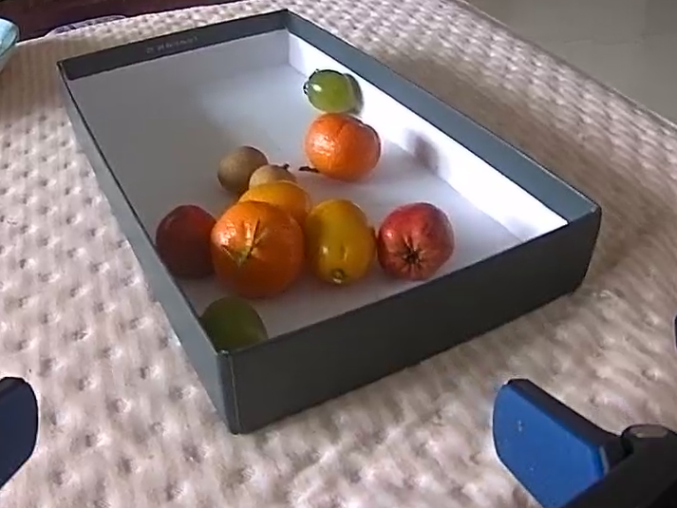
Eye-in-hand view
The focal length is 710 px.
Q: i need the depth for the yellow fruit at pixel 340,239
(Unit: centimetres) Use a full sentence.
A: The range from the camera to the yellow fruit at pixel 340,239 is 29.1 cm.
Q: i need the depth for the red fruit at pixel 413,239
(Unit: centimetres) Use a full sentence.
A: The range from the camera to the red fruit at pixel 413,239 is 28.9 cm.
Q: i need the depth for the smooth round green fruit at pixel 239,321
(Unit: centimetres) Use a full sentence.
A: The range from the camera to the smooth round green fruit at pixel 239,321 is 26.0 cm.
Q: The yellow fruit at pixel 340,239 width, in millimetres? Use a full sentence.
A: The yellow fruit at pixel 340,239 has a width of 29 mm.
